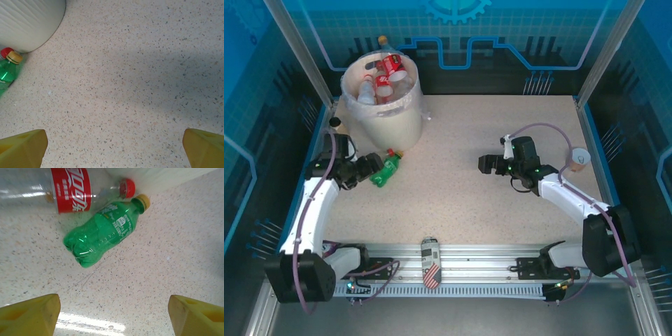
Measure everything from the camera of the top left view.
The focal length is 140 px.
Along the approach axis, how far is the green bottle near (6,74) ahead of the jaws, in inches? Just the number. 9.7
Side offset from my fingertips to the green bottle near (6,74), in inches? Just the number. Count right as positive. -10.5
